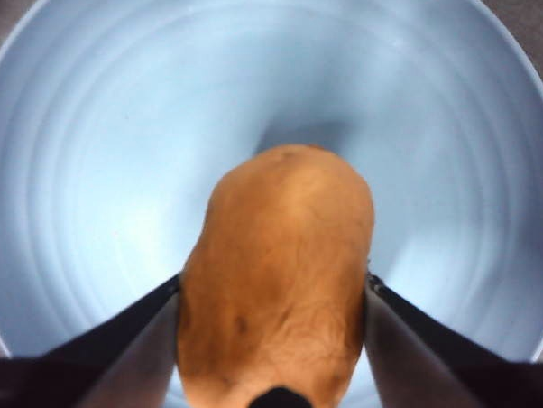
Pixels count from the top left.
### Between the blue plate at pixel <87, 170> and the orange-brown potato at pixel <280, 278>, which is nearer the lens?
The orange-brown potato, I think.

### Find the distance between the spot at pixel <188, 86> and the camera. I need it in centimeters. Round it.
Approximately 14 cm.

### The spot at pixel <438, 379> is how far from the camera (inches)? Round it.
Around 4 in.

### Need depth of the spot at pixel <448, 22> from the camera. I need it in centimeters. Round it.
The camera is 12 cm from the spot at pixel <448, 22>.

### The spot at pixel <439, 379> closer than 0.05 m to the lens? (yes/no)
No.

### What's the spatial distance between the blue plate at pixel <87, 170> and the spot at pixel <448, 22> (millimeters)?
Estimated: 130 mm.

